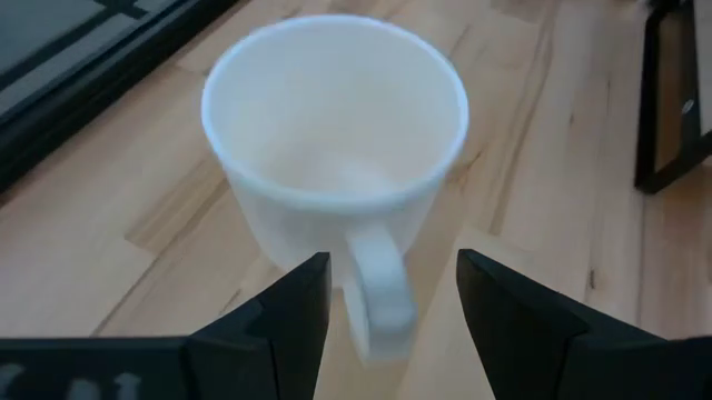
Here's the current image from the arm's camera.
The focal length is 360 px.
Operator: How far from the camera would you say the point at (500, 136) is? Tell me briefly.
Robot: Somewhere near 9.5 inches.
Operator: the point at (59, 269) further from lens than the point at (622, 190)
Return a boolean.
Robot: False
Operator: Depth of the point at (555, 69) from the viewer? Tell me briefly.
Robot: Roughly 11.2 inches.
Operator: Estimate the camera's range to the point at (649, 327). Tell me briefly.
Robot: Roughly 7.1 inches from the viewpoint.
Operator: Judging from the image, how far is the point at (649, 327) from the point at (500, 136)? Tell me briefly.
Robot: About 5.3 inches apart.
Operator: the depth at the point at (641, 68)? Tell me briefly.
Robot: The point at (641, 68) sits about 11.5 inches away.
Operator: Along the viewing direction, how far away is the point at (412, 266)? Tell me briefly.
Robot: The point at (412, 266) sits about 7.4 inches away.
